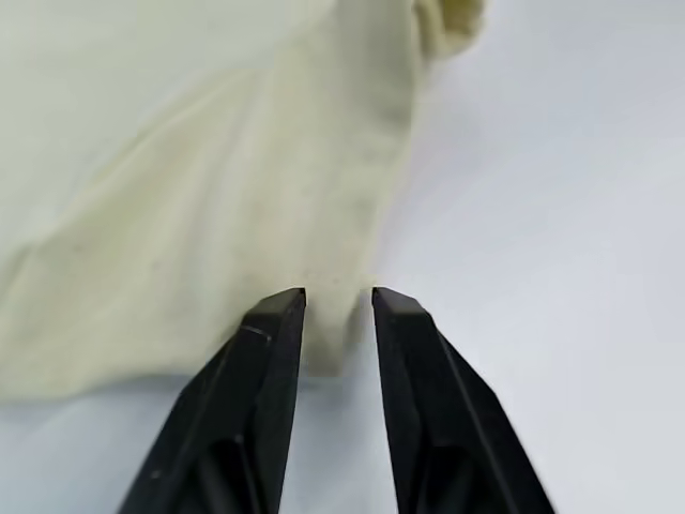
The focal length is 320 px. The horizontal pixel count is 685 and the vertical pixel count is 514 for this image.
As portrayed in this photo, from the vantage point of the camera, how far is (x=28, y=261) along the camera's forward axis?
0.12 m

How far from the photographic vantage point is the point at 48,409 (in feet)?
0.36

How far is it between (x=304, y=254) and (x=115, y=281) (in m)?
0.07

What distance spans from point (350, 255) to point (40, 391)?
0.11 meters

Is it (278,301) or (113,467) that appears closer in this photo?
(278,301)

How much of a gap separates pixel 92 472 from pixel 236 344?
3.54 inches

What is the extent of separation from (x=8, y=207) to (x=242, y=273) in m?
0.10

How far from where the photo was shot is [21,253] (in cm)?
11.8

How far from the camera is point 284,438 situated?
0.241 ft

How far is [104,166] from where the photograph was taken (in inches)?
5.06

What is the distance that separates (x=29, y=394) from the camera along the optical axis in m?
0.11

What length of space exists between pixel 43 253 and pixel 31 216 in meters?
0.02

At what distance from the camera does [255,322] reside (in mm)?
72

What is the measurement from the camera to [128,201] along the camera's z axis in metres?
0.12

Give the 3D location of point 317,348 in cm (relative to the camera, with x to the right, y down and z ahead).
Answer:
(-0.8, 2.2, 9.8)

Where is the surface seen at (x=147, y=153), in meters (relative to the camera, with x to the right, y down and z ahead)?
(-0.075, -0.047, 0.125)

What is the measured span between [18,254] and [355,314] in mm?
126

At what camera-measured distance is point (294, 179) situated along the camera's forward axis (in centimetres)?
11.7

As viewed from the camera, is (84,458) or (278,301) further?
(84,458)

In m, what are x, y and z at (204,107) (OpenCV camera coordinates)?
(-0.056, -0.067, 0.131)
